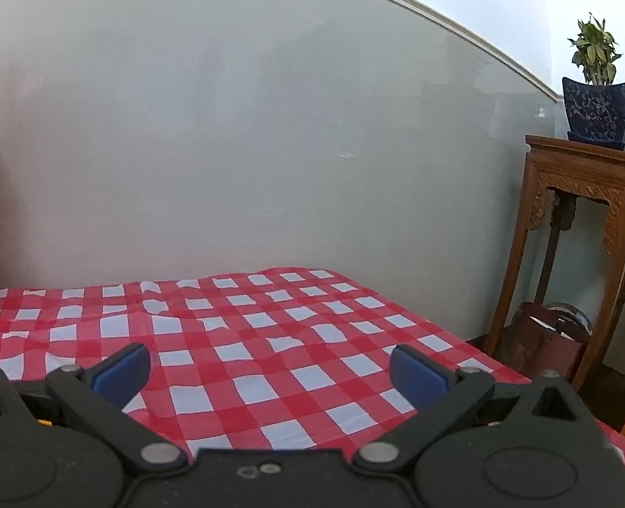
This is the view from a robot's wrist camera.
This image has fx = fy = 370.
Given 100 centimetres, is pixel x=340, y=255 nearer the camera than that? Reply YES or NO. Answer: YES
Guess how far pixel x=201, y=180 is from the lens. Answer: 51.7 centimetres
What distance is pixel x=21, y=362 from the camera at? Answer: 25.1 centimetres
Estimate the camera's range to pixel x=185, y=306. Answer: 43.2 centimetres
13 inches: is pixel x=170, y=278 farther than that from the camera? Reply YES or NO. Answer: YES
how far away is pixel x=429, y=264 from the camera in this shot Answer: 82.1 centimetres
